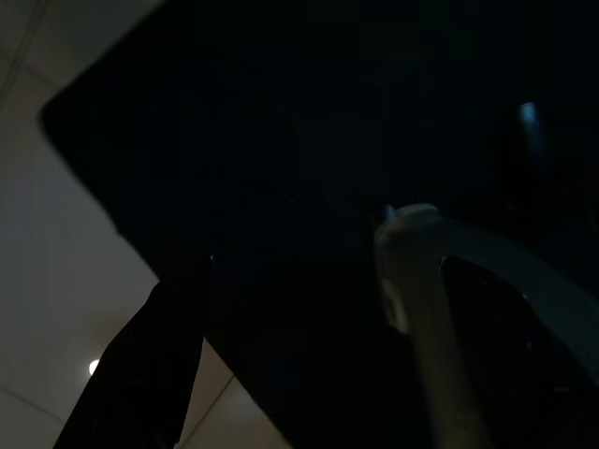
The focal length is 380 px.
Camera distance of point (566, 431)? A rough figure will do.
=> about 6 cm
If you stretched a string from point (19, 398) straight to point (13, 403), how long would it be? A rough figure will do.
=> about 2 cm
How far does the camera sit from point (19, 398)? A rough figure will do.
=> about 100 cm
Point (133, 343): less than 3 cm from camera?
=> nope
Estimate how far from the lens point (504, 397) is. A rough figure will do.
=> about 7 cm
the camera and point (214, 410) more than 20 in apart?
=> yep
